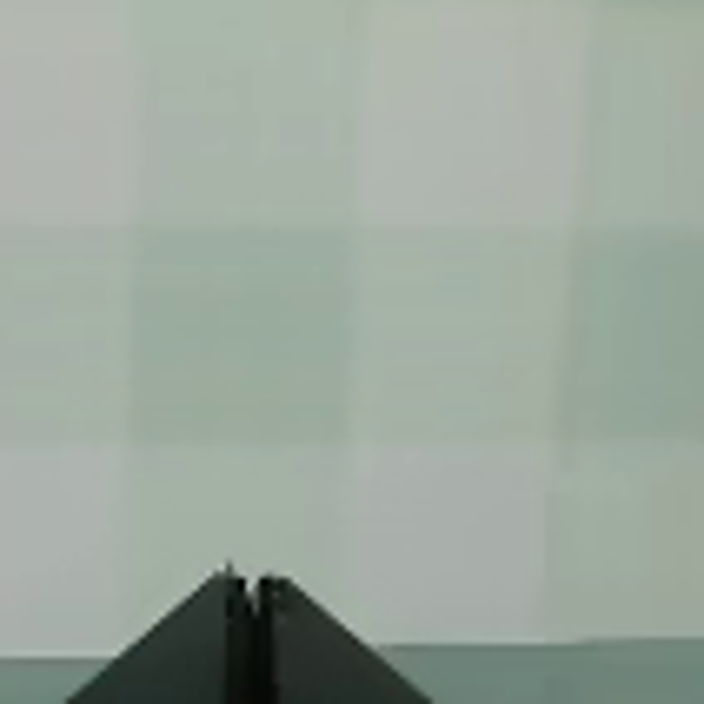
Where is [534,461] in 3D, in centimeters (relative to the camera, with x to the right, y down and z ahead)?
(3.4, 2.0, 29.8)

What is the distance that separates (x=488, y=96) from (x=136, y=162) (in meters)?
0.06

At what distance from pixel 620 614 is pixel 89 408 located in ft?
0.36

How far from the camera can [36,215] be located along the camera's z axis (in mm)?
272

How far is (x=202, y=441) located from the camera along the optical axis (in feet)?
0.93

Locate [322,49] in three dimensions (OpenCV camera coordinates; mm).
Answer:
(-5, -52, 277)

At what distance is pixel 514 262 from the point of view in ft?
0.95

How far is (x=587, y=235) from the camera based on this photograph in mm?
292

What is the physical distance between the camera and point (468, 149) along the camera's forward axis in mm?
285

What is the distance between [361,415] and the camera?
0.29 meters

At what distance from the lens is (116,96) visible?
0.890 ft

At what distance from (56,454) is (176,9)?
8.0 centimetres

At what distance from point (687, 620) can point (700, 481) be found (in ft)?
0.09

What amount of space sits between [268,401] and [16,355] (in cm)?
4.5

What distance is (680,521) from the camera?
306mm

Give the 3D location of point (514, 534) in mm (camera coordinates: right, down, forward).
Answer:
(30, 34, 299)

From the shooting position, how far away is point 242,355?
0.929ft

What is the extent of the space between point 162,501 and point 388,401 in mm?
45
